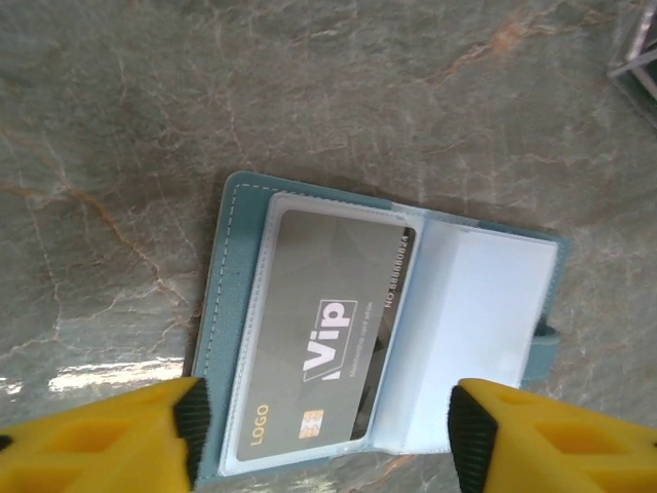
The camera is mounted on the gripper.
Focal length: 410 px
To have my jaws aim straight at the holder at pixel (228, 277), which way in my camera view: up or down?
up
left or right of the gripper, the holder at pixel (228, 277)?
left
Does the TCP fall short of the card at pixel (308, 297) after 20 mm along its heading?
yes
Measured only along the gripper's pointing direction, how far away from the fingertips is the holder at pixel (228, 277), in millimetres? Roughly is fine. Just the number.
34
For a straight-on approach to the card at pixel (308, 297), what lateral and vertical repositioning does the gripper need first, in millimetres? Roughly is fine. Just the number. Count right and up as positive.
[-7, 0]
